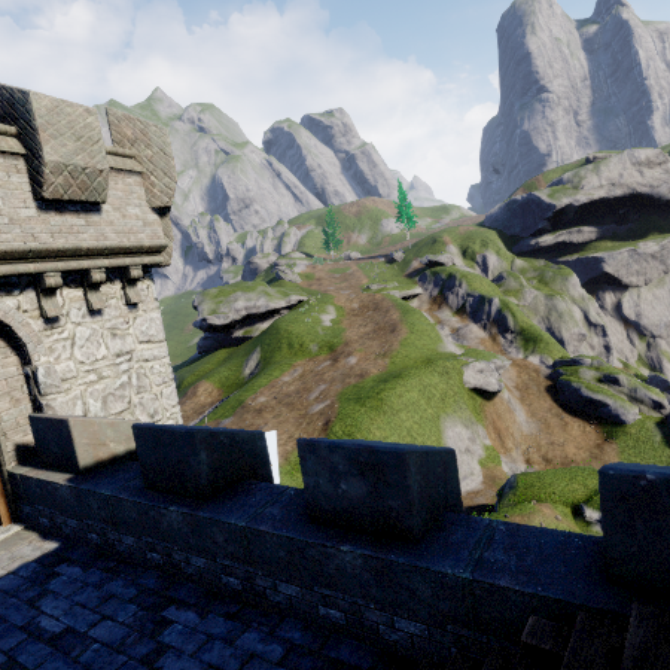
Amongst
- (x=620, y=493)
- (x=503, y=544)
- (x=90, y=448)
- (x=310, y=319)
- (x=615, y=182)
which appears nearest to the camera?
(x=620, y=493)

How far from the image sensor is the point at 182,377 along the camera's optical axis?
56817 mm

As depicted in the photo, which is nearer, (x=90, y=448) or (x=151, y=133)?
(x=90, y=448)

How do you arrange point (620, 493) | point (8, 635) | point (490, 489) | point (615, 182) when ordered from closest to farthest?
1. point (620, 493)
2. point (8, 635)
3. point (490, 489)
4. point (615, 182)

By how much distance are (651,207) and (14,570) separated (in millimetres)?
78405

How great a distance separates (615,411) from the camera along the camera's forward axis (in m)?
35.3

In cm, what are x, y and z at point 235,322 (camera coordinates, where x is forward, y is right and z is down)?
(5837, -1177, -155)

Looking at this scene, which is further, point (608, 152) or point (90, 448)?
point (608, 152)

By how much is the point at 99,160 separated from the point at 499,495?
24.6 m

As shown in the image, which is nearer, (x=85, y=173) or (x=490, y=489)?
(x=85, y=173)

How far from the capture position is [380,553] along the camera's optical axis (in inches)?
182

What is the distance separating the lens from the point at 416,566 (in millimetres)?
4354

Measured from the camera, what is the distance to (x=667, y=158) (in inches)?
2510

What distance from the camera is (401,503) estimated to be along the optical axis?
464 centimetres

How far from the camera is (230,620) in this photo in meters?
5.62

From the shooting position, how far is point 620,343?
6178 cm

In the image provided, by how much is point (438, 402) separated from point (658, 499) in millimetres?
32074

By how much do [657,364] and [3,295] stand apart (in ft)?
230

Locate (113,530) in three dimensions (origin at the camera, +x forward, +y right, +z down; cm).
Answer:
(729, -323, 288)

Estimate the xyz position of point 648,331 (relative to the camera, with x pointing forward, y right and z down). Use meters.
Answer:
(61.24, 42.08, -0.49)

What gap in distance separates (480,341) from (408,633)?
45.5m

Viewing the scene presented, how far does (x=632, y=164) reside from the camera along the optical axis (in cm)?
6434

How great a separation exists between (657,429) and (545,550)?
3719cm
